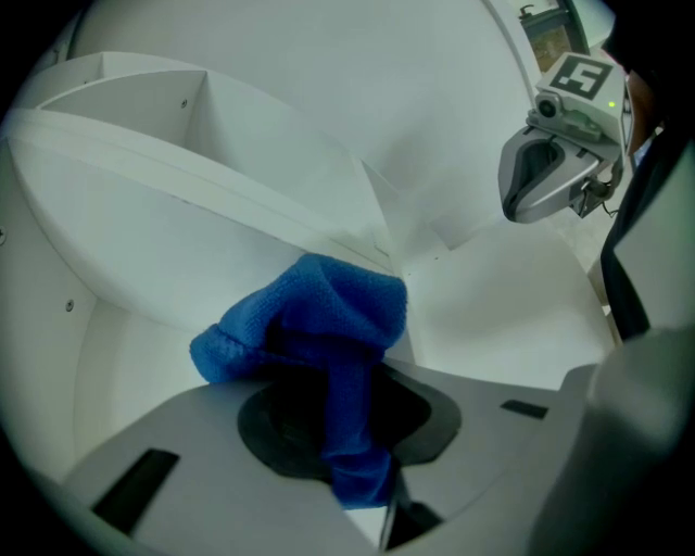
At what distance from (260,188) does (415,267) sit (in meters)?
0.656

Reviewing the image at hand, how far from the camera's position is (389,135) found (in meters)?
0.272

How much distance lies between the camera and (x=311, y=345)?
0.078 meters

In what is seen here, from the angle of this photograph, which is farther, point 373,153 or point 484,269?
point 484,269

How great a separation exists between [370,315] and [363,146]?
0.353m

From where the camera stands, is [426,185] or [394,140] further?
[426,185]

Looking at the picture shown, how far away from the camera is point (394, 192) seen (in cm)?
36.7

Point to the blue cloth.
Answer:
[327, 316]

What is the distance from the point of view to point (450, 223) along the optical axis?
1.544ft

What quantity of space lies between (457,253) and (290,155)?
63.3 cm

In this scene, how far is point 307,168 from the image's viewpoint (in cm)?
28.2

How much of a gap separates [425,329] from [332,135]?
657 mm

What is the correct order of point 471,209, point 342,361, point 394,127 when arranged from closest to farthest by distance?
point 342,361
point 394,127
point 471,209

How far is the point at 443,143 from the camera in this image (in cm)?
28.4

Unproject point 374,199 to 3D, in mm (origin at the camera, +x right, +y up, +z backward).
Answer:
(33, 97, -190)

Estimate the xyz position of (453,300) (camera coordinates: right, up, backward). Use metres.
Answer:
(0.384, -0.084, -0.534)

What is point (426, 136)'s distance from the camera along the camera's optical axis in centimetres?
27.4

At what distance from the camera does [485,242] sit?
19.46 inches
